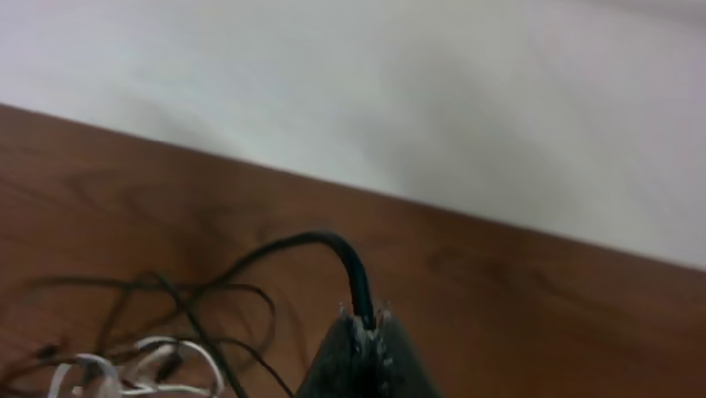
Let me check the distance from the spot at pixel (302, 145) to the white wall at pixel (467, 92). No need to be exact.
24 centimetres.
The white wall at pixel (467, 92) and the spot at pixel (654, 393): which is further from the camera?
The spot at pixel (654, 393).
I'm wondering how far the spot at pixel (28, 341) is from the spot at pixel (654, 393). No need to be exact.
78 centimetres.
